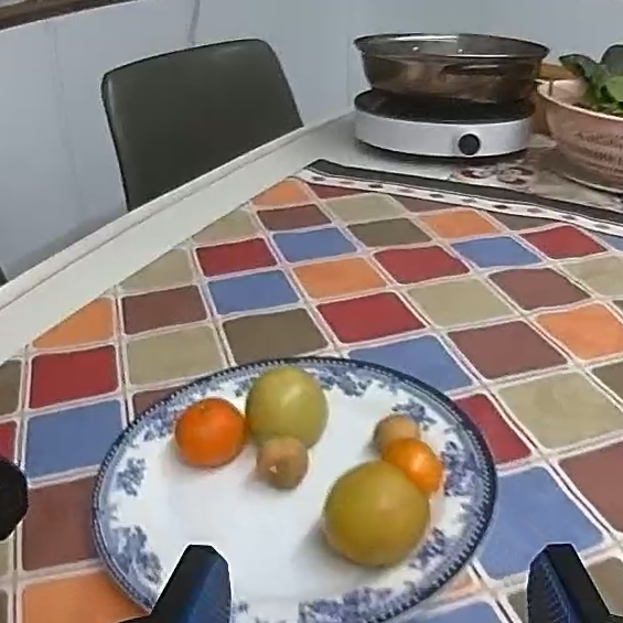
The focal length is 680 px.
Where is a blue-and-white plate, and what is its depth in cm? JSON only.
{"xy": [298, 594], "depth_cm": 30.4}
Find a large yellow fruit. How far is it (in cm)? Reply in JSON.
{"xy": [377, 515], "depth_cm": 30.1}
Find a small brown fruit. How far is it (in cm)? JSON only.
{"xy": [279, 455], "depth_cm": 35.4}
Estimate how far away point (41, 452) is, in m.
0.39
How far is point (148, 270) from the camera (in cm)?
59.1
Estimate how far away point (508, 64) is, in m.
0.75
